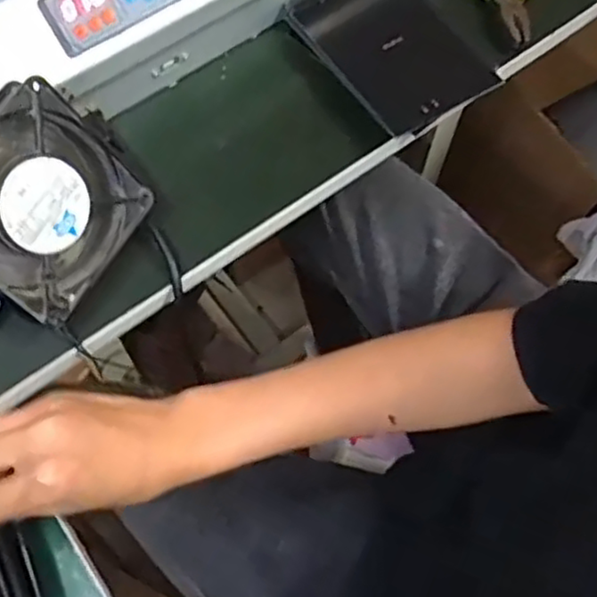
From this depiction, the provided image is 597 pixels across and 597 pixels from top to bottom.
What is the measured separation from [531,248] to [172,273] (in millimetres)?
555

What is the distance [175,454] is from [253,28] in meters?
0.374

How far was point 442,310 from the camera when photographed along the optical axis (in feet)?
2.045

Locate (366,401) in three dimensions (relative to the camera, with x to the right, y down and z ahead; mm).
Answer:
(39, 59, 416)

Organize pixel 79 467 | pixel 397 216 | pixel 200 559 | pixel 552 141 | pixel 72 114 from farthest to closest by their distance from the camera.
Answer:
pixel 552 141 > pixel 397 216 > pixel 200 559 > pixel 72 114 > pixel 79 467

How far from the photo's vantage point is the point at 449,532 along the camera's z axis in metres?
0.444

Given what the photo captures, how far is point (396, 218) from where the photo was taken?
25.42 inches

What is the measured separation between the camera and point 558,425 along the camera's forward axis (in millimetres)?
390

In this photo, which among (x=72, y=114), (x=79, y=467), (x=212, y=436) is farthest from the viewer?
(x=72, y=114)

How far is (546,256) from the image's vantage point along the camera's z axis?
897mm

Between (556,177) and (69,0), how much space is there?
0.591 metres

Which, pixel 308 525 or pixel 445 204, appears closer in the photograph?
pixel 308 525

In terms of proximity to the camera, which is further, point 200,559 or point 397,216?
point 397,216

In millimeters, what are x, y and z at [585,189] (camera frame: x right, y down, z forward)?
(335, -128, 837)

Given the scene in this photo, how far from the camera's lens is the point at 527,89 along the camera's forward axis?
999 millimetres

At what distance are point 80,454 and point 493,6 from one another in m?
0.480

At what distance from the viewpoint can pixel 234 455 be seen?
1.305 ft

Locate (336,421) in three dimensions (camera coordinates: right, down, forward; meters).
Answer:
(0.021, 0.070, 0.412)

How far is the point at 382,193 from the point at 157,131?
0.734 feet

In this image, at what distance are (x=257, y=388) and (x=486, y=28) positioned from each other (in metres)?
0.369

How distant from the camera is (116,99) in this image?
53.4 centimetres

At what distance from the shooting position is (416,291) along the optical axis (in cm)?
62.2

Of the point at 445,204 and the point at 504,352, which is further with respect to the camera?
the point at 445,204
